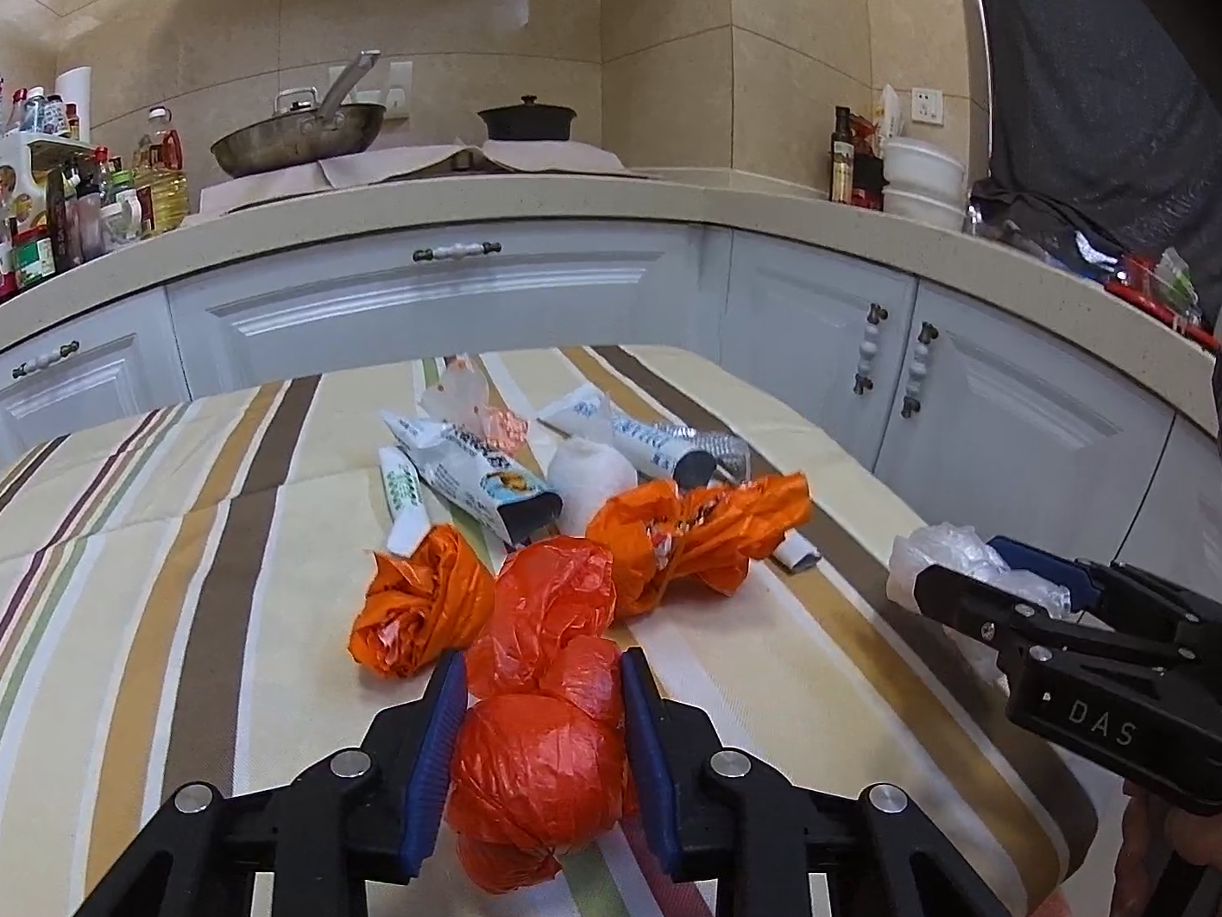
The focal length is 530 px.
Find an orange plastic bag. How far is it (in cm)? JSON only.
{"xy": [429, 603], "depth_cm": 17.3}
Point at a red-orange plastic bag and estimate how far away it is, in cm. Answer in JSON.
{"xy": [539, 775], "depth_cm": 8.9}
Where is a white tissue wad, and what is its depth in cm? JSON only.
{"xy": [587, 471], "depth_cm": 22.4}
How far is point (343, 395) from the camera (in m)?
0.405
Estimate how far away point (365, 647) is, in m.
0.163
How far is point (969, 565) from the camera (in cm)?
15.1
